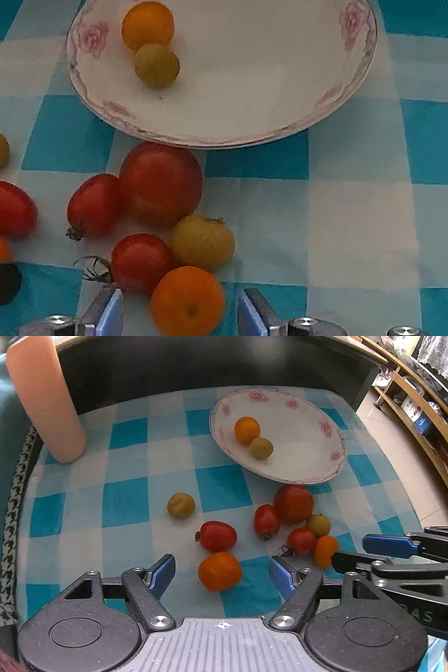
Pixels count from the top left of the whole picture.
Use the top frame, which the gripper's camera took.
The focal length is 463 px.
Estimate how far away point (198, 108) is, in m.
0.26
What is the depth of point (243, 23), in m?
0.29
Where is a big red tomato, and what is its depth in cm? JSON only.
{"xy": [161, 184], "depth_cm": 21.6}
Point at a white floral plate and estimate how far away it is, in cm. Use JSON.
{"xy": [269, 71], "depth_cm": 26.5}
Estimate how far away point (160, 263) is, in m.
0.21
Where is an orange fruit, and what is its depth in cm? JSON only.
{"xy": [148, 26], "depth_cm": 26.7}
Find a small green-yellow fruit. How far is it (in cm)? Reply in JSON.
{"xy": [156, 65], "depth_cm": 25.8}
